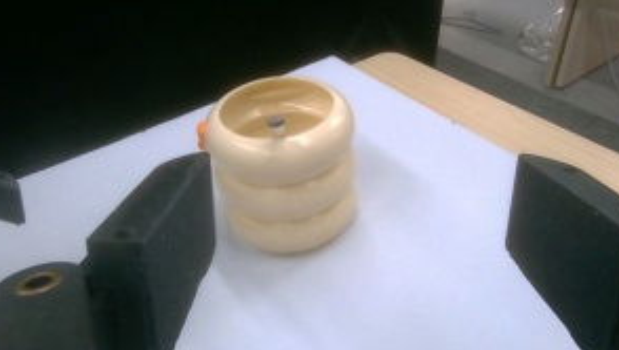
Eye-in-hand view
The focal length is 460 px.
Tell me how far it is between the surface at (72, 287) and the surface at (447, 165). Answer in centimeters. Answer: 36.8 cm
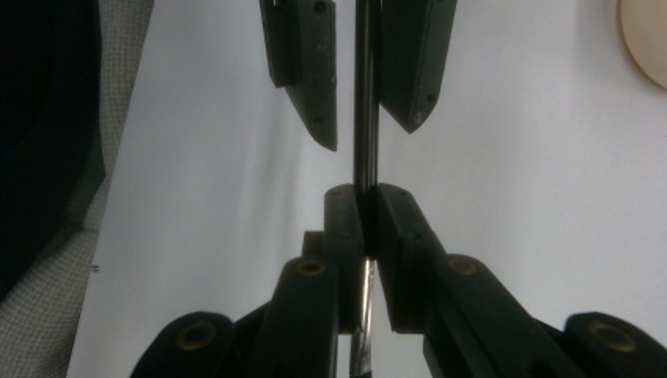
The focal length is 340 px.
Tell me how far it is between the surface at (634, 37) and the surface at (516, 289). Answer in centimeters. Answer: 17.1 cm
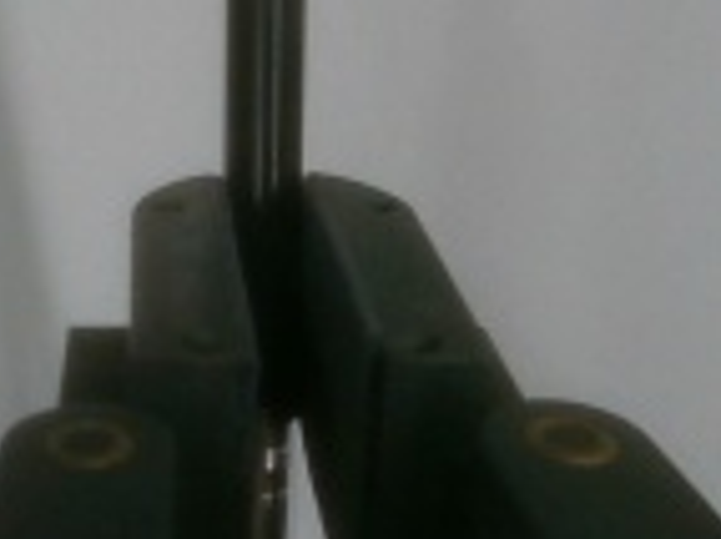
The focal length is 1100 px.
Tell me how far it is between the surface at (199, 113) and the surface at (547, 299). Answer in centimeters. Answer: 6.8 cm
